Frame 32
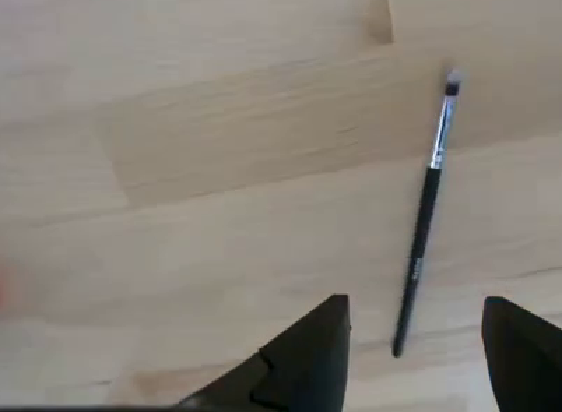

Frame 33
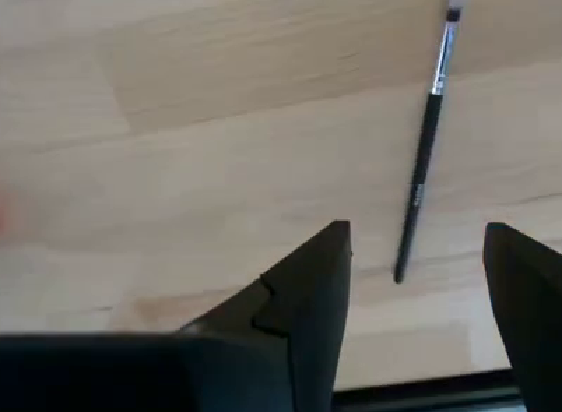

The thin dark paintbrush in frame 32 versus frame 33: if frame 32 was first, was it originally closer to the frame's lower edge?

yes

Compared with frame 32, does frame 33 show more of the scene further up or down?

down

